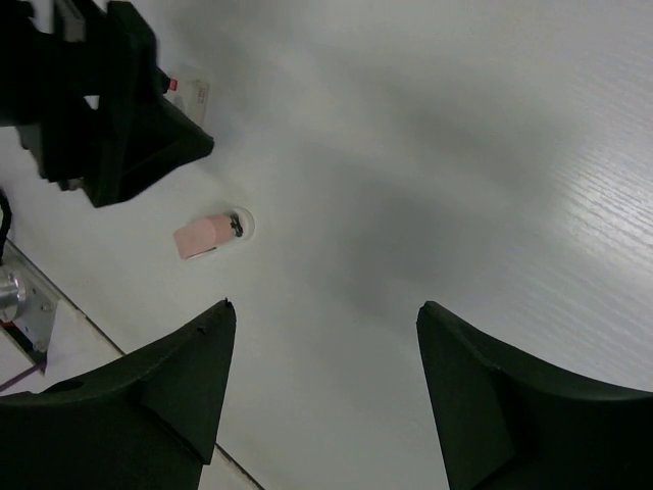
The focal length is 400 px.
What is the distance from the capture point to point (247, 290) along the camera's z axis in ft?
1.085

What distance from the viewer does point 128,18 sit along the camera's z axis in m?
0.153

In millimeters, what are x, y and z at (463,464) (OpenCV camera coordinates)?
(33, 54, 100)

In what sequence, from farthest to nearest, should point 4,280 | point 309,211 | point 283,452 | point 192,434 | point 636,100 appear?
point 4,280 > point 283,452 > point 309,211 > point 636,100 > point 192,434

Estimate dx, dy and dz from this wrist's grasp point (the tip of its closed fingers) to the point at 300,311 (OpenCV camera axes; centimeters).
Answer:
(-2.3, 2.6, 16.2)

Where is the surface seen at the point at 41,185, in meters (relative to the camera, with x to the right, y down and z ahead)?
(-0.320, -0.071, 0.434)

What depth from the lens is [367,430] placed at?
0.303 m

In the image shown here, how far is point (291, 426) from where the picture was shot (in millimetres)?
336

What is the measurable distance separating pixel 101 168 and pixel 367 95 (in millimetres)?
161

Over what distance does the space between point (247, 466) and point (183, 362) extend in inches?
12.82

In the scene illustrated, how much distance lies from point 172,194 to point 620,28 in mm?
327

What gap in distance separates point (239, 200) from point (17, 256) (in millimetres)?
344

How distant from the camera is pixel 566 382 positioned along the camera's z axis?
2.91 inches

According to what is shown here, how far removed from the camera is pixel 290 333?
1.048 feet

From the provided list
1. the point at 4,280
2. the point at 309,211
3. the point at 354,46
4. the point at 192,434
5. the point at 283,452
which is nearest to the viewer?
the point at 192,434

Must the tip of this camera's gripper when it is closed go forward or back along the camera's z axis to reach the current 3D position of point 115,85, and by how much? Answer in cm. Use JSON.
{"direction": "forward", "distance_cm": 1.9}

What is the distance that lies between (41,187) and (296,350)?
34.6 centimetres

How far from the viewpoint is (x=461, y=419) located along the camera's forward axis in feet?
0.332

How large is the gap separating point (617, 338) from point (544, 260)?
5.7cm

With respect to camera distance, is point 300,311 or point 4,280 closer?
point 300,311

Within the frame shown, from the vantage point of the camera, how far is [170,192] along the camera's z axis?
349mm

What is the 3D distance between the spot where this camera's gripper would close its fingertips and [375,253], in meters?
0.131

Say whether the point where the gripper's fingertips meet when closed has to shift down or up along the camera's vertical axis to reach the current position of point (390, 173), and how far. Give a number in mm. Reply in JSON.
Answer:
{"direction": "up", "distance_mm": 71}

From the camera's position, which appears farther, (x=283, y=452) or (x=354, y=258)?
(x=283, y=452)

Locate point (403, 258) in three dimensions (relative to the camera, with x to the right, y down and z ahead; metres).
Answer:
(0.046, 0.006, 0.267)

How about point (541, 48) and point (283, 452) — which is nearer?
point (541, 48)

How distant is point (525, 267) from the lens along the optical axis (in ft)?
0.769
